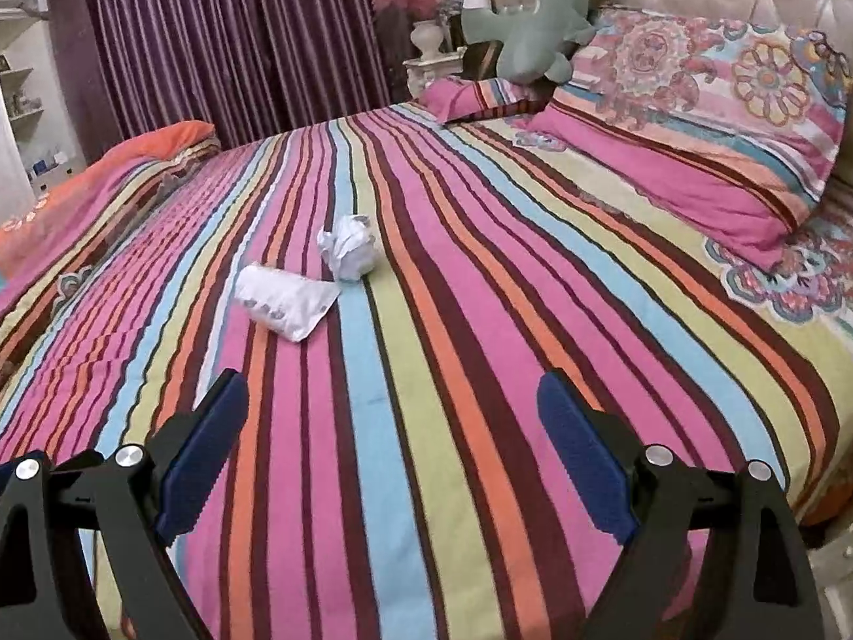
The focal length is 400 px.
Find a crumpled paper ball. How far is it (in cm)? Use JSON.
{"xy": [348, 246], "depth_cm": 43.0}
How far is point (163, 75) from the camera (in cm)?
234.5
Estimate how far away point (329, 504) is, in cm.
22.8
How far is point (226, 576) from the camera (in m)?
0.185
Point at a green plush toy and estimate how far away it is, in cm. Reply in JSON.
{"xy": [539, 16], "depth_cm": 78.4}
